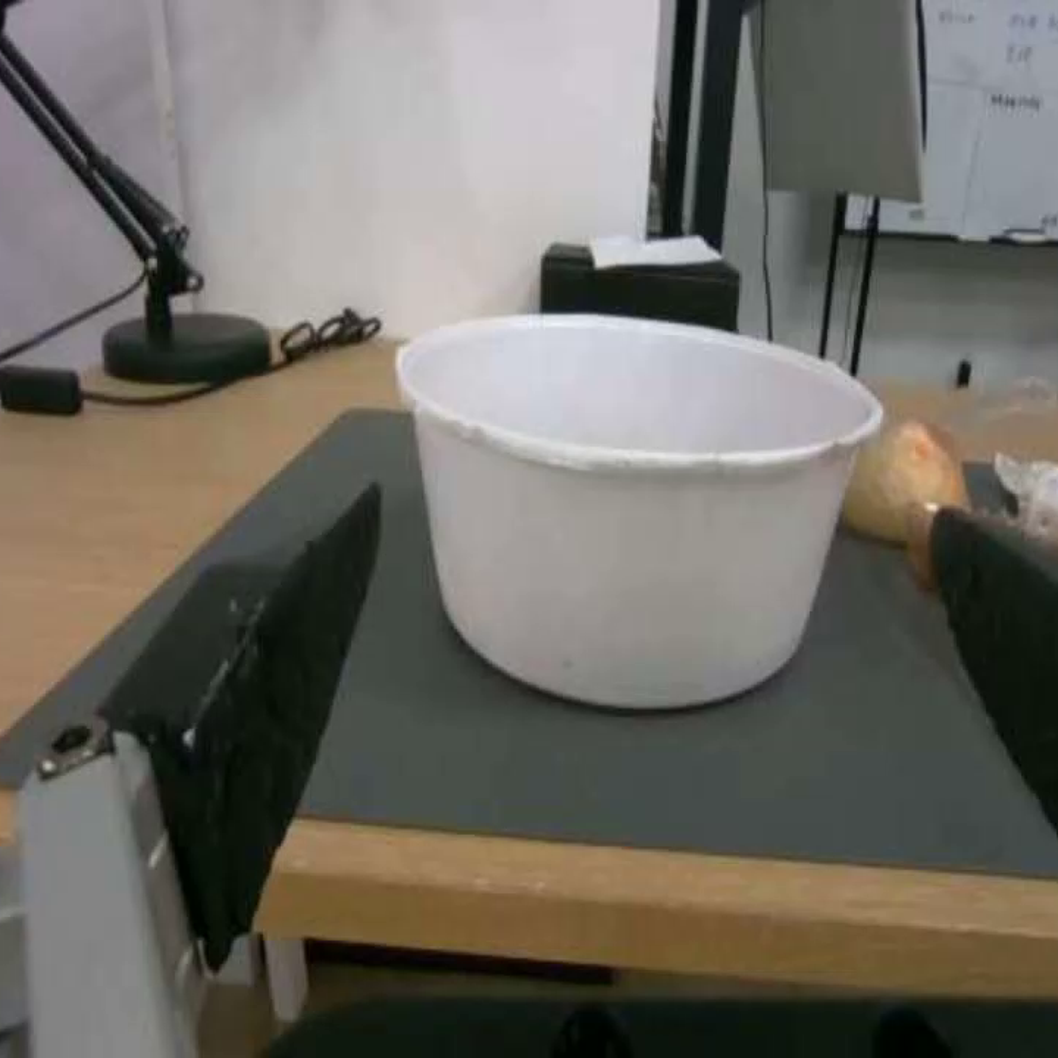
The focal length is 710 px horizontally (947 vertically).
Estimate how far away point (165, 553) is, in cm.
36.5
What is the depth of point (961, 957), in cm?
21.8
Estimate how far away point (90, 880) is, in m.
0.062
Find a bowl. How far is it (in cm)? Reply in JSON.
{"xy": [629, 616], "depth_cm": 26.0}
